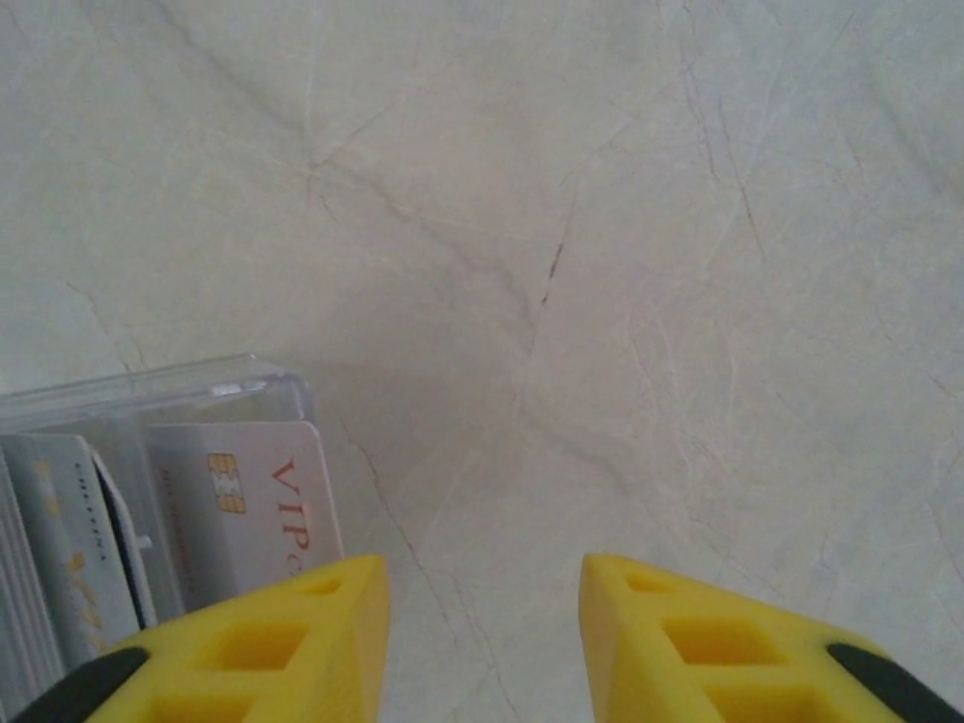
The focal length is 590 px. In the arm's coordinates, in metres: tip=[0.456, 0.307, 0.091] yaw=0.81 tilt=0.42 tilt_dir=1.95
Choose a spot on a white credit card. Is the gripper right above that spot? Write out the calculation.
White credit card: pixel (65, 512)
Going straight down, the gripper lands at: (435, 472)
Error right in the picture ≈ -0.073 m
Error up in the picture ≈ 0.007 m (measured parallel to the ground, though from here the point appears below the landing spot)
Picture right, in the arm's axes = (cos(yaw), sin(yaw)) = (cos(0.81), sin(0.81)) = (0.689, 0.724)
Picture up, in the arm's axes = (-sin(yaw), cos(yaw)) = (-0.724, 0.689)
Move = error right × picture right + error up × picture up = -0.073 × (0.689, 0.724) + 0.007 × (-0.724, 0.689) = (-0.055, -0.048) m
Target = tip + move = (0.456, 0.307) + (-0.055, -0.048) = (0.401, 0.259) m
Distance to move = √((-0.055)² + (-0.048)²) = 0.073 m
Lined up (within 0.02 m)? 0.073 ≥ 0.02, so no
